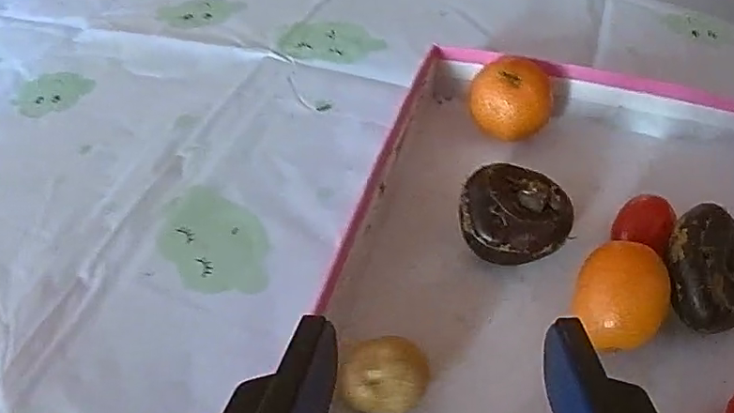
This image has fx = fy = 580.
hey, quick one: which side does the dark wrinkled fruit at 512,212 need to scoot toward to be centred horizontally in the picture?
left

Suppose the fingers open to 9 centimetres. Is the dark wrinkled fruit at 512,212 too wide to slip between them?
no

